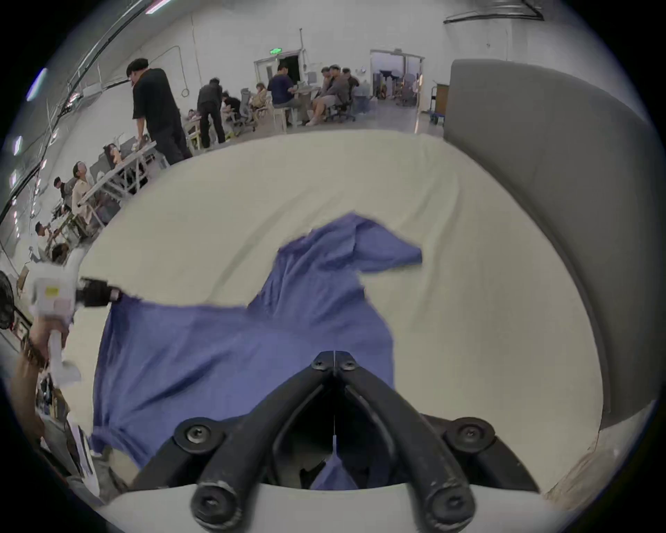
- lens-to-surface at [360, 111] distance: 155.4 inches.
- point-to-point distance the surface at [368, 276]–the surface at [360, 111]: 212.0 inches.
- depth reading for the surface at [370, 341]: 9.1 inches.
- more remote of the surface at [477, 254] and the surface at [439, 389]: The surface at [477, 254].
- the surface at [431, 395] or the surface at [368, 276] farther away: The surface at [368, 276].
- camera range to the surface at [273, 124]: 147.6 inches.
